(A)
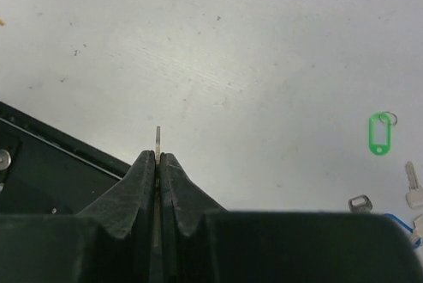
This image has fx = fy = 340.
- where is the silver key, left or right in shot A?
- Right.
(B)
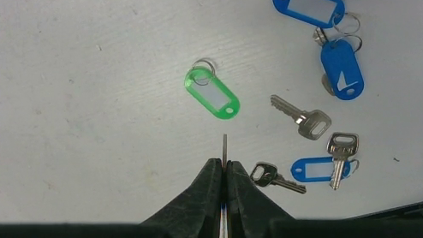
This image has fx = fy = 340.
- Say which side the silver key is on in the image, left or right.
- Right.
